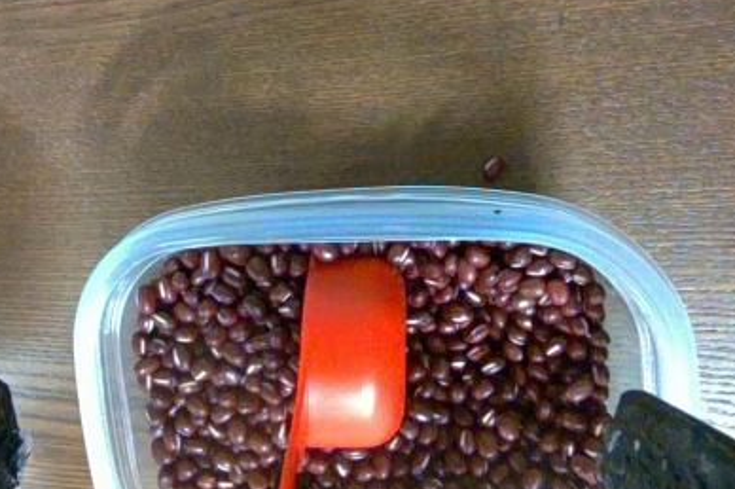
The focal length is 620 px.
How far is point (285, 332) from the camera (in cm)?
17.8
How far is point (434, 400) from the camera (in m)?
0.185
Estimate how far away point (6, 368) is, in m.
0.276
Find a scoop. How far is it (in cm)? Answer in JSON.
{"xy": [355, 304], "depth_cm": 16.1}
